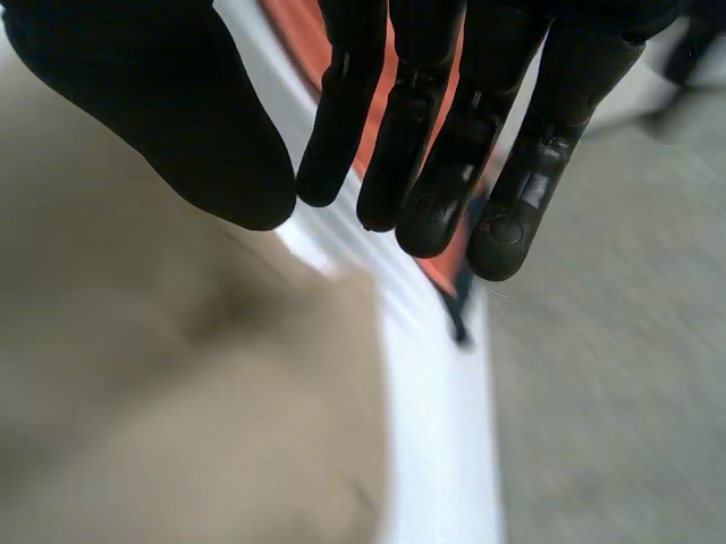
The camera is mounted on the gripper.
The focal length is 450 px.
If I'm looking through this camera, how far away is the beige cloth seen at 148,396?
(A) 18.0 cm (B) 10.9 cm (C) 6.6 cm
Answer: (A)
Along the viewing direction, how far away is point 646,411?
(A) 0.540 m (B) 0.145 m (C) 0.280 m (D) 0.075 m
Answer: (A)
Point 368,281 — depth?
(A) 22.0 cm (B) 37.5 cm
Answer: (B)
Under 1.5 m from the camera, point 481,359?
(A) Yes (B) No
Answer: (A)
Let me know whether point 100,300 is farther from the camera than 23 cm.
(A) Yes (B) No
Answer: (B)
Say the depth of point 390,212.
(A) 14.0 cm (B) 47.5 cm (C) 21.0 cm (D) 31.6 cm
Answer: (A)
